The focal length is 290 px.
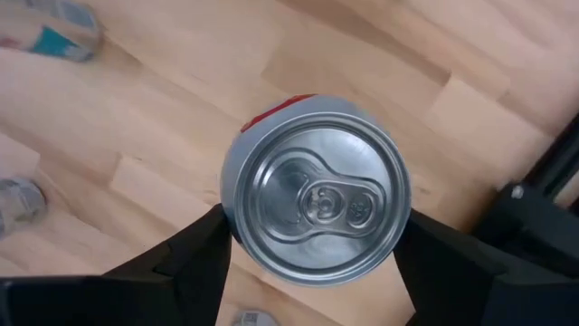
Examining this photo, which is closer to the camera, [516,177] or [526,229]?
[526,229]

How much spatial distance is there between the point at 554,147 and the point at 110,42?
432 millimetres

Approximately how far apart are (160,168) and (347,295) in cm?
24.0

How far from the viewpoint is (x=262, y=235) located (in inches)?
3.47

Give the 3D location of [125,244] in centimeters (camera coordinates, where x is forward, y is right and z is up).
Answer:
(32.4, -18.0, -8.8)

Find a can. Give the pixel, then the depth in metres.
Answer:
(315, 201), 0.087 metres

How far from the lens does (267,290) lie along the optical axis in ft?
1.06

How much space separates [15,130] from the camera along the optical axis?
1.004ft

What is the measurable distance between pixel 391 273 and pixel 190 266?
29.0 centimetres

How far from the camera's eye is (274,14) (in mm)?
268

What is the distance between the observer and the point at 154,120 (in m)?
0.29

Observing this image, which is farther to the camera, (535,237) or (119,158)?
(119,158)

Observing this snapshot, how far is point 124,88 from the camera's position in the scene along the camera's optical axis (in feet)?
0.95

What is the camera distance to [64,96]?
0.29 m

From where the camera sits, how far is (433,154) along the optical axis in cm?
28.2

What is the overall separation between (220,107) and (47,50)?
144mm

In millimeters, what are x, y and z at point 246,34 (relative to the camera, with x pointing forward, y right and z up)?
(273, -38, 121)

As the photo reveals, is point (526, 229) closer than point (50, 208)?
Yes
